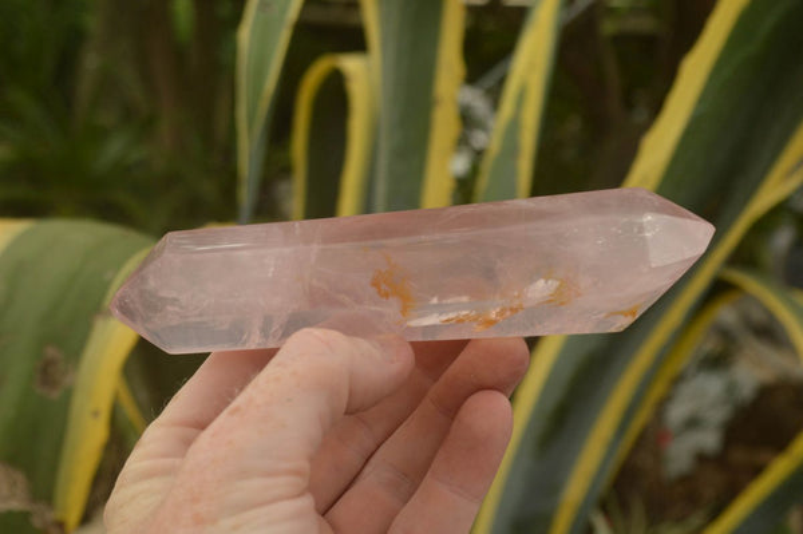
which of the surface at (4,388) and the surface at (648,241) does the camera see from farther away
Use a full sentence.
Of the pair the surface at (4,388) and the surface at (648,241), the one farther out is the surface at (4,388).

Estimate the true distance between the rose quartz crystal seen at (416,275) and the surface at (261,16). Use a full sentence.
The rose quartz crystal seen at (416,275) and the surface at (261,16) sit about 146 mm from each other.

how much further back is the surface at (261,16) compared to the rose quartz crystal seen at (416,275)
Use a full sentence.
Taking the rose quartz crystal seen at (416,275) as the reference, the surface at (261,16) is farther away by 104 mm.

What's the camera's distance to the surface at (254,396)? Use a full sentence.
From the viewpoint of this photo, the surface at (254,396) is 234 mm away.

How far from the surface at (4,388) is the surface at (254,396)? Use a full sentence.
The surface at (254,396) and the surface at (4,388) are 120 mm apart.

